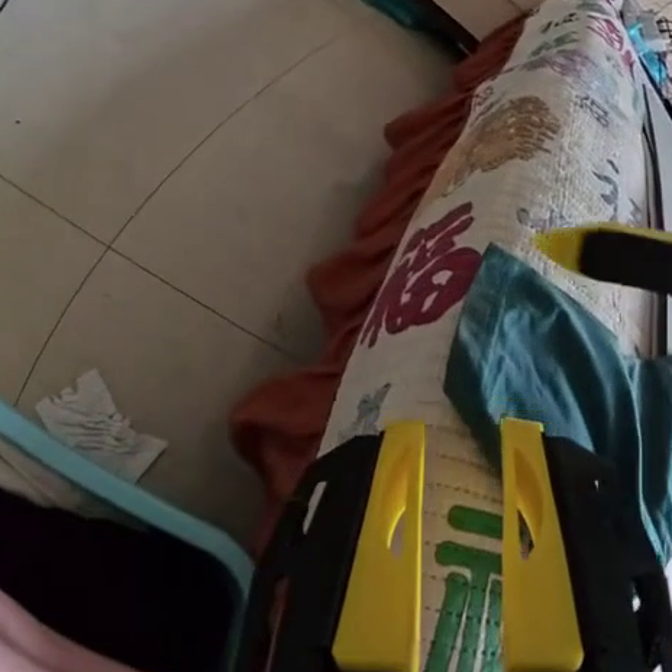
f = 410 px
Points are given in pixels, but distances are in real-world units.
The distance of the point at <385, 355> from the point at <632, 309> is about 297 mm.
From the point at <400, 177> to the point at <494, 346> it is 610 mm.
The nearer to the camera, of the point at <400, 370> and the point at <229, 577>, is the point at <400, 370>.
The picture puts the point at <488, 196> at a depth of 416 mm.
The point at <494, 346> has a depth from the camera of 281 mm.
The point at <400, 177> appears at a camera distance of 797 mm.
